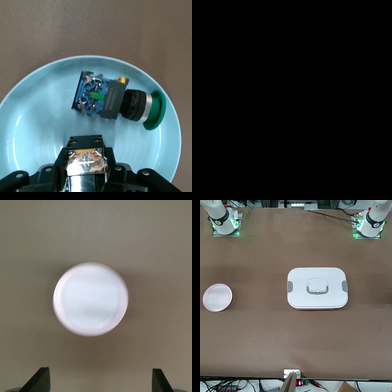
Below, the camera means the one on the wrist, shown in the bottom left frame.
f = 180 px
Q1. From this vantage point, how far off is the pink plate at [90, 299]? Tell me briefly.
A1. 45 cm.

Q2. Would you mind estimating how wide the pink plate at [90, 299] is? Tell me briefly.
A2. I'd say 19 cm.

